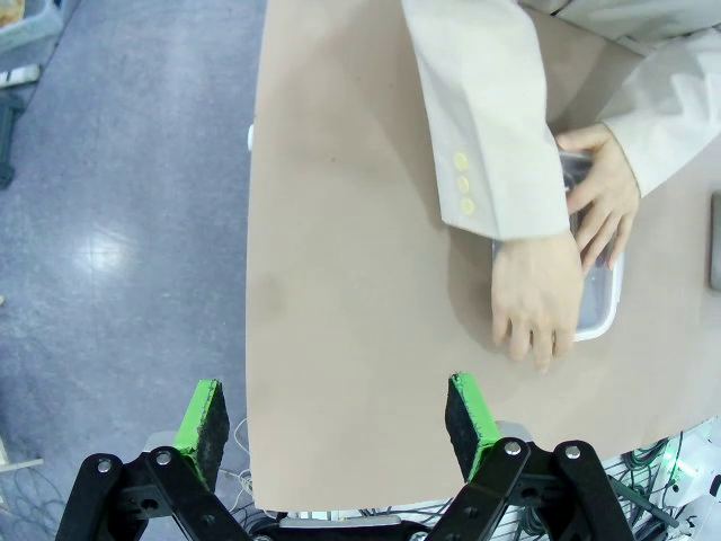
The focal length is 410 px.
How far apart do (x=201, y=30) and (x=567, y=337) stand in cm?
139.5

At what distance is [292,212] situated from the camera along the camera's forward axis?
0.374 metres

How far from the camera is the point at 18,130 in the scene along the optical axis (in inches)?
42.33

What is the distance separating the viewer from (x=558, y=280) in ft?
1.037

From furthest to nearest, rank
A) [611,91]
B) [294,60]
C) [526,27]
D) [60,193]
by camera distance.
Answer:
[60,193]
[611,91]
[294,60]
[526,27]

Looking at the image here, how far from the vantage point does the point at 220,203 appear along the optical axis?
123.0cm

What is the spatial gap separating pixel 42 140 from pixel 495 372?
1.551 m

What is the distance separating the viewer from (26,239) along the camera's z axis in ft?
3.721

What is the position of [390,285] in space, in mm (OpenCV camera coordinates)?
(37, 6, 398)

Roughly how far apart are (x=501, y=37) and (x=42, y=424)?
71.38 inches

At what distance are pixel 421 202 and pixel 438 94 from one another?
12.1 centimetres

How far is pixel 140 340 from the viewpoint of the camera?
124.0cm

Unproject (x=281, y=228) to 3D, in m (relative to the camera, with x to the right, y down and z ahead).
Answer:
(-0.066, -0.047, 0.374)

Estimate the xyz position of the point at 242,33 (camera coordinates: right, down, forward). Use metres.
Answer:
(-0.366, -0.823, 1.167)

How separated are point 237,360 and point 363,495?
95.4 centimetres

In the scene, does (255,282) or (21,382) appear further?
(21,382)

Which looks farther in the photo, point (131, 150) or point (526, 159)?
point (131, 150)

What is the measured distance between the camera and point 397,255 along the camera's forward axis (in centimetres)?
39.5

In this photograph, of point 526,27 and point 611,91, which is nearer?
point 526,27

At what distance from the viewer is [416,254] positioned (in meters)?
0.398

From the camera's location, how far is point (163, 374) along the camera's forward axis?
4.155ft

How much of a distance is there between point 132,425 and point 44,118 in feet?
3.804

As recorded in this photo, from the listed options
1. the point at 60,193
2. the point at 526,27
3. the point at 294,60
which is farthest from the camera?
the point at 60,193
